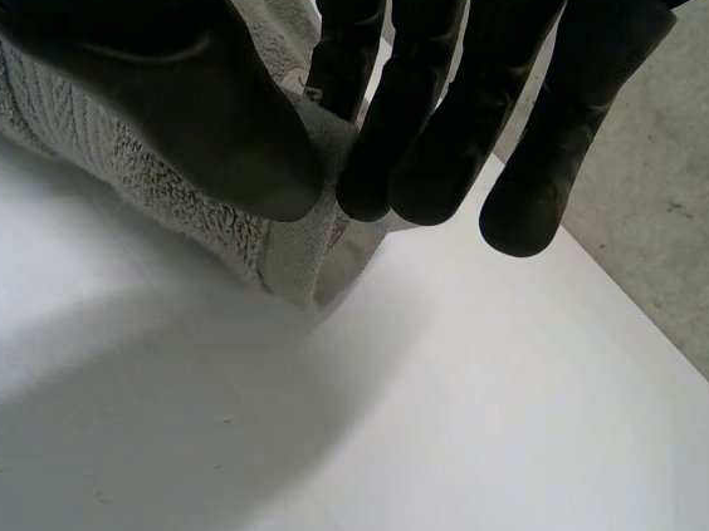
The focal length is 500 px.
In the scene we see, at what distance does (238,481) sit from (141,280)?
7.8 cm

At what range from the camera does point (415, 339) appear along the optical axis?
0.260 meters

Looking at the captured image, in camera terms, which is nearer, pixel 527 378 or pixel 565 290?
pixel 527 378

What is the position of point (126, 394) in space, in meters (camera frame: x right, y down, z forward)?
(-0.070, 0.040, 0.152)

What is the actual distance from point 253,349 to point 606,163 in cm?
54.5

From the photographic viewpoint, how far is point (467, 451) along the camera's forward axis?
0.232m

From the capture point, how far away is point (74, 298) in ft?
0.526

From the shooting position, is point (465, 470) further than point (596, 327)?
No

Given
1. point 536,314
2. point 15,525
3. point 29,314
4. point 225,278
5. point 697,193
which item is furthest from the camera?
point 697,193

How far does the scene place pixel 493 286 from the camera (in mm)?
362

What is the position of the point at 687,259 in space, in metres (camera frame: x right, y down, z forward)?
(0.390, -0.007, 0.571)

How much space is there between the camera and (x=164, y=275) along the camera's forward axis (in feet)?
0.609

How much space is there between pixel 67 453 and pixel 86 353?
0.100ft

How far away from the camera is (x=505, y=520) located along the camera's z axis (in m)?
0.221

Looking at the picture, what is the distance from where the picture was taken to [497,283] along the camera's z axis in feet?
1.216

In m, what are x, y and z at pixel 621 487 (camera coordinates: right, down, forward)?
(0.163, 0.136, 0.300)

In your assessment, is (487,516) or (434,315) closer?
(487,516)

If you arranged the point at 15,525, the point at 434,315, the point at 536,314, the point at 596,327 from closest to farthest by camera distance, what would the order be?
the point at 15,525 → the point at 434,315 → the point at 536,314 → the point at 596,327

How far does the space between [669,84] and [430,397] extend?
502 millimetres

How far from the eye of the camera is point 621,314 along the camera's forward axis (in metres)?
0.535

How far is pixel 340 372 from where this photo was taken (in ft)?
0.698

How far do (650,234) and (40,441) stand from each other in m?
0.634

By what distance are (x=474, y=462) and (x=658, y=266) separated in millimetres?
483
